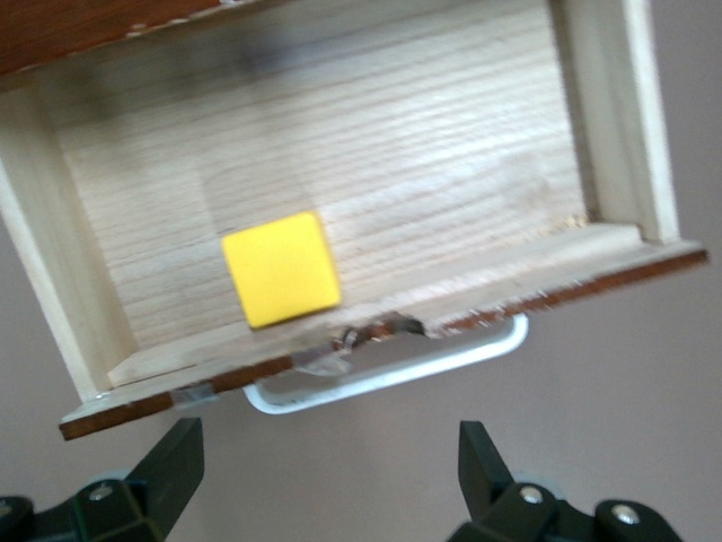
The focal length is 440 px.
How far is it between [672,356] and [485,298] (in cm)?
30.1

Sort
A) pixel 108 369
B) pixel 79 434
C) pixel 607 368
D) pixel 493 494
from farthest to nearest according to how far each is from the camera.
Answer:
pixel 607 368 > pixel 108 369 > pixel 79 434 > pixel 493 494

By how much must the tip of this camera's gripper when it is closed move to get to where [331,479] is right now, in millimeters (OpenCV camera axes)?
(-20, 134, 244)

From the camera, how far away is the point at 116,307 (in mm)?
264

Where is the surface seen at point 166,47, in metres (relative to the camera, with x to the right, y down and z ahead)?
(-0.112, -0.127, 0.245)

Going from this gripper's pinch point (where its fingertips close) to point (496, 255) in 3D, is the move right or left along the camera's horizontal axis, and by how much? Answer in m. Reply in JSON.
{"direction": "right", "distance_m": 0.089}

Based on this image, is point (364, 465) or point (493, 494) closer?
point (493, 494)

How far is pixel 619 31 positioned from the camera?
8.51 inches

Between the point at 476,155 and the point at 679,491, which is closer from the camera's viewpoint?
the point at 476,155

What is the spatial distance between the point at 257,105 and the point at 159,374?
161mm

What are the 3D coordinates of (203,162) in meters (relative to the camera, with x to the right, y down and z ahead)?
(-0.095, -0.065, 0.257)

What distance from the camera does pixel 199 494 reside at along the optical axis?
0.406 meters

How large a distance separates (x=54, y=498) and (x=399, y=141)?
446 mm

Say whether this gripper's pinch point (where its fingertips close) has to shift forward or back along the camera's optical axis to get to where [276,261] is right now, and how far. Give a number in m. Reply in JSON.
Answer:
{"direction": "forward", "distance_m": 0.054}

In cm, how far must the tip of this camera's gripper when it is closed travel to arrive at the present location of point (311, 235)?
9.5

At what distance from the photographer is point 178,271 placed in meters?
0.267

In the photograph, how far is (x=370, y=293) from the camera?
0.252 metres

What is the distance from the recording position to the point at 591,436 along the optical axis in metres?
0.409

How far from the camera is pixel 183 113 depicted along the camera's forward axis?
0.827ft

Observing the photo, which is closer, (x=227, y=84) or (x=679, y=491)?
(x=227, y=84)

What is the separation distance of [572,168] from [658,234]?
0.063 m

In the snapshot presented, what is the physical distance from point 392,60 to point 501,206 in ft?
0.351

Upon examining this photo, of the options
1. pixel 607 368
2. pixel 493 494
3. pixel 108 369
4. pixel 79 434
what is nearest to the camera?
pixel 493 494

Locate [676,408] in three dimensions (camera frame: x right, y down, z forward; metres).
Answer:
(0.295, 0.128, 0.408)

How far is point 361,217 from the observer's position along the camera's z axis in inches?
10.39

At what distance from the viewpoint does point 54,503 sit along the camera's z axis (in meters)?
0.403

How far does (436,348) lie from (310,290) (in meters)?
0.098
